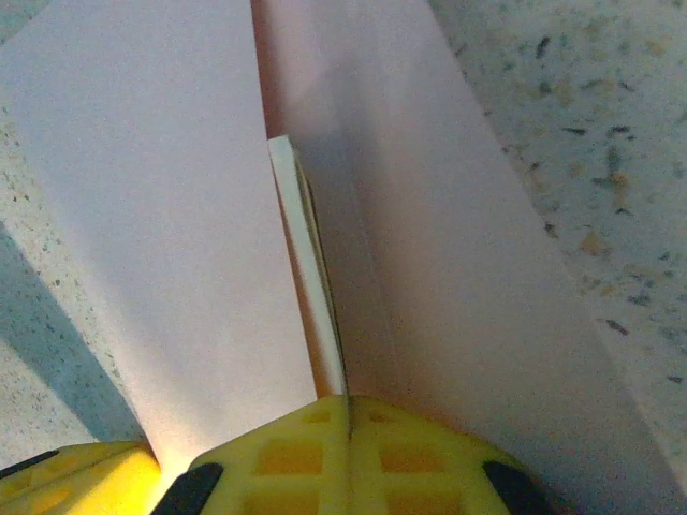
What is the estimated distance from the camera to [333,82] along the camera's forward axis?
0.076 metres

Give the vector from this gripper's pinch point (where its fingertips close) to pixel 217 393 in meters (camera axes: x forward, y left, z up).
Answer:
(0.030, 0.039, -0.004)

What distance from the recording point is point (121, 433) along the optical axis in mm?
167

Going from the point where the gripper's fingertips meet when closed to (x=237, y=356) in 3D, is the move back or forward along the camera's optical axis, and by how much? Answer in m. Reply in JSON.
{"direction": "forward", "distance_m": 0.020}

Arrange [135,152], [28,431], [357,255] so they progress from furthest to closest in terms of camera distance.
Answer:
[28,431]
[135,152]
[357,255]

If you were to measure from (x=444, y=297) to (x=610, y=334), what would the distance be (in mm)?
27

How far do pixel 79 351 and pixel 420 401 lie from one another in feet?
0.455

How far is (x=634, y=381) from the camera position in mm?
67

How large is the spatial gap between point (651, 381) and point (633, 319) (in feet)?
0.036

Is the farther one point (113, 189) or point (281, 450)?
point (113, 189)

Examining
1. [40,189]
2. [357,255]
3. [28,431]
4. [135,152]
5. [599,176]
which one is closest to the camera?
[599,176]

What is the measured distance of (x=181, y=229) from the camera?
0.351ft

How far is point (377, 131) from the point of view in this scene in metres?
0.075

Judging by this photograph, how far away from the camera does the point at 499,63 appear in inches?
2.45

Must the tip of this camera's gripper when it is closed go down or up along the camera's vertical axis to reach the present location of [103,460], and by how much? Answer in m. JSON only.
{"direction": "down", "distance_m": 0.037}

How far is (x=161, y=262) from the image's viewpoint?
0.116 m

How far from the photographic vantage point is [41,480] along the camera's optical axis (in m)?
0.148

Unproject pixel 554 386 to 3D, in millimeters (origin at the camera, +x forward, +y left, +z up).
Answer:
(74, -37, -22)

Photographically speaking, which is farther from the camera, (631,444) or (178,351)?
(178,351)

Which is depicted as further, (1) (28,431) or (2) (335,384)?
(1) (28,431)

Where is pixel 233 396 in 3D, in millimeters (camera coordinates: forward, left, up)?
(120, 32, -39)

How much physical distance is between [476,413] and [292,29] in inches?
3.21

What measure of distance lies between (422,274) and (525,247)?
0.019 m

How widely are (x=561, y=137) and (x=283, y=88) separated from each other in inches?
1.98

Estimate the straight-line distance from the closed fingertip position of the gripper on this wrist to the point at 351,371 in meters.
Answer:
0.010

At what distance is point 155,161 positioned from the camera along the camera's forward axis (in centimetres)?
10.5

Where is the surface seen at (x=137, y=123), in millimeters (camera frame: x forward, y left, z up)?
(104, 52, 34)
